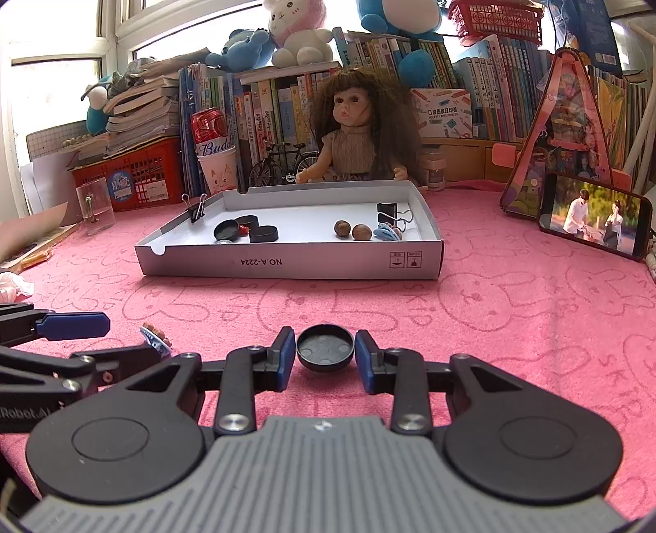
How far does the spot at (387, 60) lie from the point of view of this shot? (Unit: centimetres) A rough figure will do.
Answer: 52cm
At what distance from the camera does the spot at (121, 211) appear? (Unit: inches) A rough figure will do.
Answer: 25in
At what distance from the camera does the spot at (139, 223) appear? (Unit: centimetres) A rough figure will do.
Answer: 50cm
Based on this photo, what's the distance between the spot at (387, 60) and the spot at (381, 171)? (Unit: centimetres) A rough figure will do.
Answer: 27cm
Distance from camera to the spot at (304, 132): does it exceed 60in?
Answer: no
